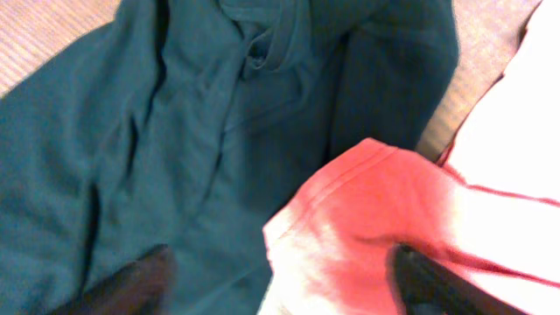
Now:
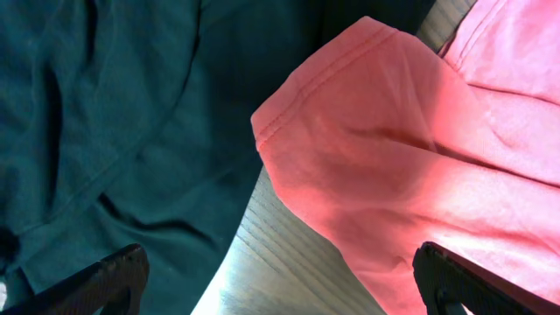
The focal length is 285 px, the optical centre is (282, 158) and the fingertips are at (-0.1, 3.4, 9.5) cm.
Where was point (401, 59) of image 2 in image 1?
[402, 173]
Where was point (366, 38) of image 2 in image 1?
[368, 155]
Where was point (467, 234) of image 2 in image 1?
out of view
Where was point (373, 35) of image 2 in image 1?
[375, 153]
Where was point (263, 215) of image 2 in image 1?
out of view
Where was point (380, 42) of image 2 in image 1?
[381, 159]
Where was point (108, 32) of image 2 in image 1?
[146, 151]
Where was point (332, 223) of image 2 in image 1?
out of view
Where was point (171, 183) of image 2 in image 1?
[189, 287]
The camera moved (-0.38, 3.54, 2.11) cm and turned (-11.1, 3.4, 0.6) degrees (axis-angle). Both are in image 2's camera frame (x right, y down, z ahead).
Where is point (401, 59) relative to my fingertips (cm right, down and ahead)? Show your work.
Same point in image 1: (402, 173)
Lens distortion: small
Corrected for the turn = (402, 173) rotated by (11.1, -3.4, -0.6) degrees = (383, 117)
Disparity in y = 117 - 59 = 58 px
Pixels from centre = 117 - 158 = -41 px
Depth = (focal length · move down - pixels from centre · move ahead) / disparity = (285 · 3.54 - (-41) · 2.11) / 58 = (1008.9 - (-86.51)) / 58 = 1095.41 / 58 = 18.9 cm
Right of the camera = (x - centre x) · depth / focal length = (401 - 282) · 18.9 / 285 = 7.9 cm
Down from the camera = (y - centre y) · depth / focal length = (59 - 158) · 18.9 / 285 = -6.6 cm
Offset = (right, down, depth) - fingertips = (7.9, -6.6, 18.9) - (-0.1, 3.4, 9.5) = (8.0, -10.0, 9.4) cm
Would the fingertips close on that exact spot? no
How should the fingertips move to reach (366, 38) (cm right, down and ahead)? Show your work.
Same point in image 1: (368, 155)
Lens distortion: small
Corrected for the turn = (368, 155) rotated by (11.1, -3.4, -0.6) degrees = (351, 99)
Disparity in y = 99 - 38 = 61 px
Pixels from centre = 99 - 158 = -59 px
Depth = (focal length · move down - pixels from centre · move ahead) / disparity = (285 · 3.54 - (-59) · 2.11) / 61 = (1008.9 - (-124.49)) / 61 = 1133.39 / 61 = 18.6 cm
Right of the camera = (x - centre x) · depth / focal length = (366 - 282) · 18.6 / 285 = 5.5 cm
Down from the camera = (y - centre y) · depth / focal length = (38 - 158) · 18.6 / 285 = -7.8 cm
Offset = (right, down, depth) - fingertips = (5.5, -7.8, 18.6) - (-0.1, 3.4, 9.5) = (5.6, -11.2, 9.1) cm
Would the fingertips close on that exact spot? no
